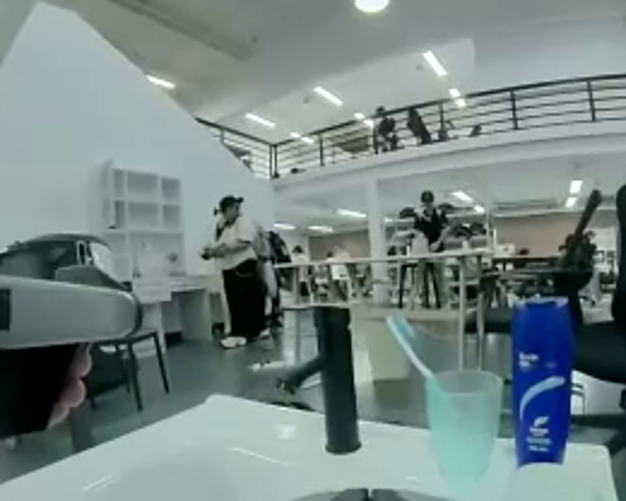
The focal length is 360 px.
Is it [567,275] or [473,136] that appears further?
[473,136]

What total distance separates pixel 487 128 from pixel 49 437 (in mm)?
6467

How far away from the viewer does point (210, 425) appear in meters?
0.504

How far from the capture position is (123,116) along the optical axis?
3.588m

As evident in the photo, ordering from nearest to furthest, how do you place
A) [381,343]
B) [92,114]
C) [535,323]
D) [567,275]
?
[535,323], [567,275], [381,343], [92,114]

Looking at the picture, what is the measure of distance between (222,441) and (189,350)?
3165 millimetres

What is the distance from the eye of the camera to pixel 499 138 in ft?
16.023

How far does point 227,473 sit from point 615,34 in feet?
23.283

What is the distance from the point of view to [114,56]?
350.0 centimetres

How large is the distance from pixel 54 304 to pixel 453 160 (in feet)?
19.095

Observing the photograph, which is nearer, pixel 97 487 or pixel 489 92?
pixel 97 487

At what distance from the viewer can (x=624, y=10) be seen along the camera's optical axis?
397.7 cm

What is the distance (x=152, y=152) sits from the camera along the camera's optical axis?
3.870m

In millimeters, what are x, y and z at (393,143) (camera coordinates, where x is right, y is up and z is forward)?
(1374, 1915, 6261)

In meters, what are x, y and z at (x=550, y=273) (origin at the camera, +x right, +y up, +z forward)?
(0.811, -0.061, 1.085)

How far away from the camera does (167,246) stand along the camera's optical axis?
12.724ft

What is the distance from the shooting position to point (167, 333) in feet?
11.882

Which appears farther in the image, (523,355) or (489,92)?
(489,92)

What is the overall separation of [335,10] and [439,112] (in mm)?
2511

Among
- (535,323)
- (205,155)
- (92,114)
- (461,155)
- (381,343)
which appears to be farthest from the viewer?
(461,155)

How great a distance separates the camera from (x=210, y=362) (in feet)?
9.288

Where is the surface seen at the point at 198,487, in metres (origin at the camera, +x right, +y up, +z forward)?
(-0.133, -0.250, 0.343)

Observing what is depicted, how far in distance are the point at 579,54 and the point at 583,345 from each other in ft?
19.838
